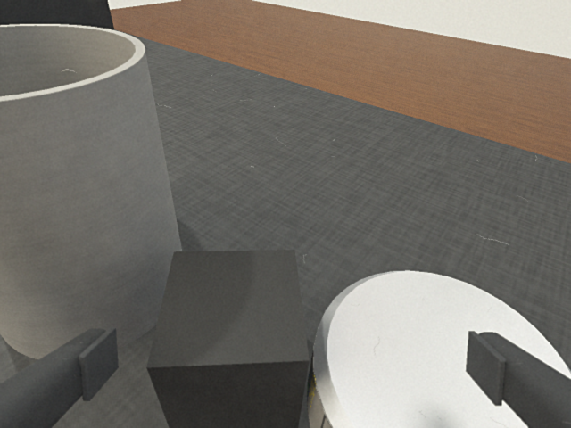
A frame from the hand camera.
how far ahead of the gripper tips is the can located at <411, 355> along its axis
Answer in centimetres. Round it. Looks like 2 centimetres.
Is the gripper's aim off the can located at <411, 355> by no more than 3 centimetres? no
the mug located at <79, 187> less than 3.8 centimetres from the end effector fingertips no
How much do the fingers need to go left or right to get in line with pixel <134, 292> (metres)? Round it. From here, 0.06 metres to the left.
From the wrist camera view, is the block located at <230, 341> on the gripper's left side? yes
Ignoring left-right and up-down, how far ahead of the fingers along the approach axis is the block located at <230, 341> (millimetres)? 6 millimetres from the fingertips.
